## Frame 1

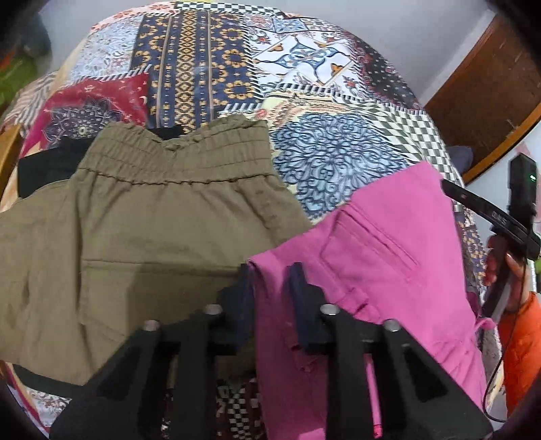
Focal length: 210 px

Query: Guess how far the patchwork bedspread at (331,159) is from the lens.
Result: The camera sees the patchwork bedspread at (331,159) at a depth of 16.8 cm.
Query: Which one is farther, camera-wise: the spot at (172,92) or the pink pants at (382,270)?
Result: When the spot at (172,92) and the pink pants at (382,270) are compared by camera distance, the farther is the spot at (172,92).
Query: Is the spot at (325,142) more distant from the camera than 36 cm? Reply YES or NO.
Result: NO
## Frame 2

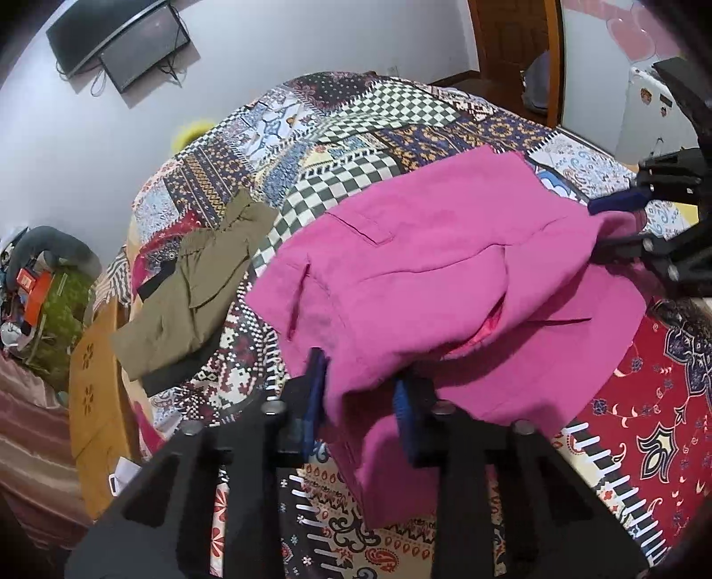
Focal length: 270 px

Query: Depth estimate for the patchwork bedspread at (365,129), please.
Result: The patchwork bedspread at (365,129) lies at roughly 34.7 cm from the camera.
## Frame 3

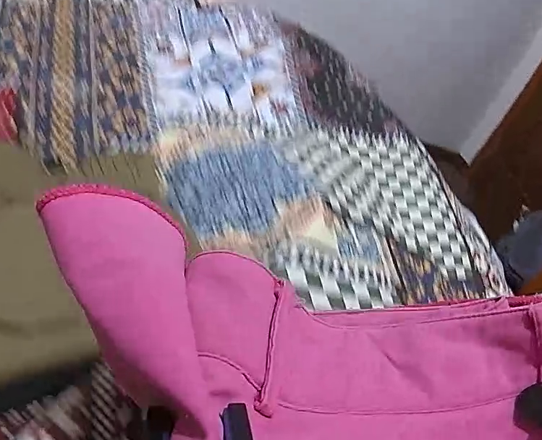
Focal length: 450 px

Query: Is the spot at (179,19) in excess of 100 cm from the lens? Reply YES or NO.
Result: NO
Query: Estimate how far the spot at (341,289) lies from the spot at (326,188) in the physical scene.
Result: Between the spot at (326,188) and the spot at (341,289), the distance is 10.2 cm.
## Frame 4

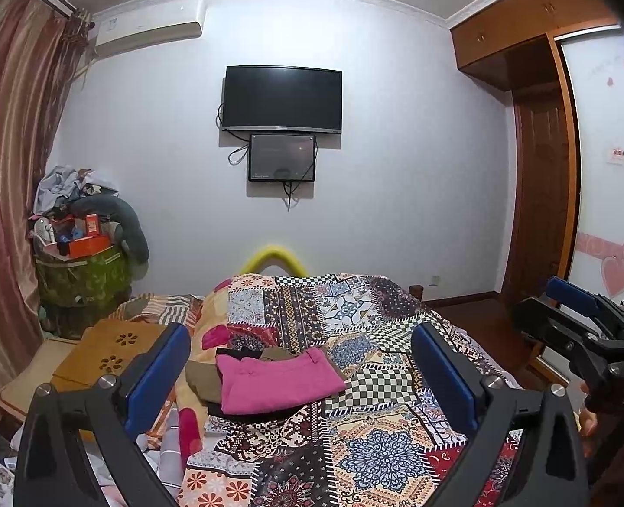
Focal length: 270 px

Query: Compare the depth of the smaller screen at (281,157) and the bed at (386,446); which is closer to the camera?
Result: Between the bed at (386,446) and the smaller screen at (281,157), the nearer to the camera turns out to be the bed.
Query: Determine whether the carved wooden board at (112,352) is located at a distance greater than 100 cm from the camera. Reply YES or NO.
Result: NO
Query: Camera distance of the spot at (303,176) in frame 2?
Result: Along the camera's viewing axis, the spot at (303,176) in frame 2 is 29.1 cm out.
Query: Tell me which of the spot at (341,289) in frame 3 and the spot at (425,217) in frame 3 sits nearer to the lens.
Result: When the spot at (341,289) in frame 3 and the spot at (425,217) in frame 3 are compared by distance to the camera, the closer is the spot at (341,289) in frame 3.
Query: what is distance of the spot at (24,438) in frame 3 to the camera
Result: The camera sees the spot at (24,438) in frame 3 at a depth of 17.3 cm.
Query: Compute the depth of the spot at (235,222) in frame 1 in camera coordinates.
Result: The range from the camera to the spot at (235,222) in frame 1 is 13.0 cm.
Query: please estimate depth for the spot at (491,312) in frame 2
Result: The camera is separated from the spot at (491,312) in frame 2 by 9.9 cm.
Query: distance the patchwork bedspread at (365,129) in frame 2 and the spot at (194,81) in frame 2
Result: The distance of the patchwork bedspread at (365,129) in frame 2 from the spot at (194,81) in frame 2 is about 120.7 cm.
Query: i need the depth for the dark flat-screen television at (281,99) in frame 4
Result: The dark flat-screen television at (281,99) in frame 4 lies at roughly 139.3 cm from the camera.
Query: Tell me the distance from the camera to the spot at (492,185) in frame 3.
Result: The camera is separated from the spot at (492,185) in frame 3 by 215.3 cm.
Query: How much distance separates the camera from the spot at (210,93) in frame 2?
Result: The distance from the camera to the spot at (210,93) in frame 2 is 94.5 cm.
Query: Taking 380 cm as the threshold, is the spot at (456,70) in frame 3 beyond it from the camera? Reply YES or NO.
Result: NO
